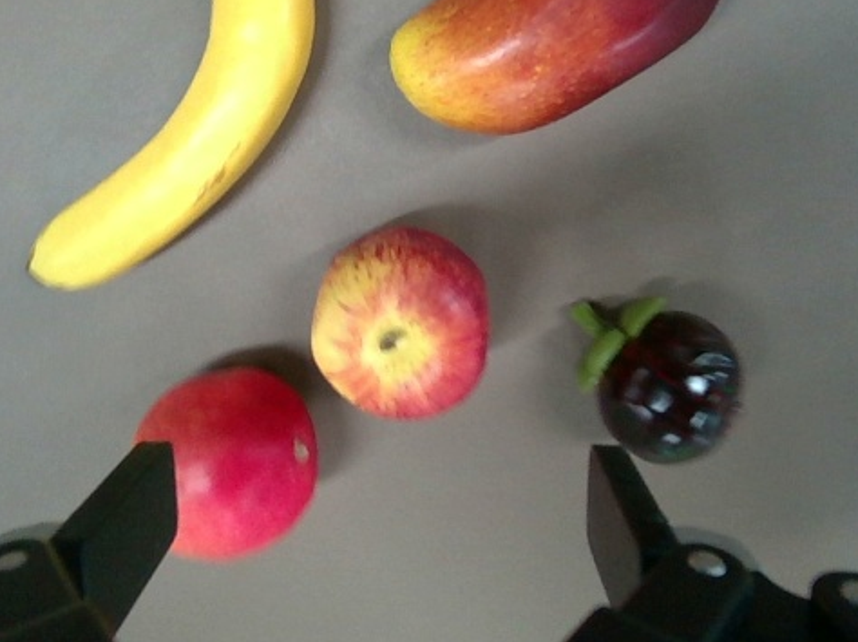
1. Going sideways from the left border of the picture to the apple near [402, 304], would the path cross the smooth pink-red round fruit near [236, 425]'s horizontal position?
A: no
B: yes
B: yes
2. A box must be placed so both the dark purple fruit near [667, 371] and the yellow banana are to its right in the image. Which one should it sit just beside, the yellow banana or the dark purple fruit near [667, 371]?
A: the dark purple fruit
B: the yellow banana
B: the yellow banana
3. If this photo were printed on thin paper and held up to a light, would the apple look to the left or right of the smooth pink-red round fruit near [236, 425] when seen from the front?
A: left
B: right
B: right
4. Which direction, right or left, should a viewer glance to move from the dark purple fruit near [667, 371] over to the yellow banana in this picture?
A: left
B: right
A: left
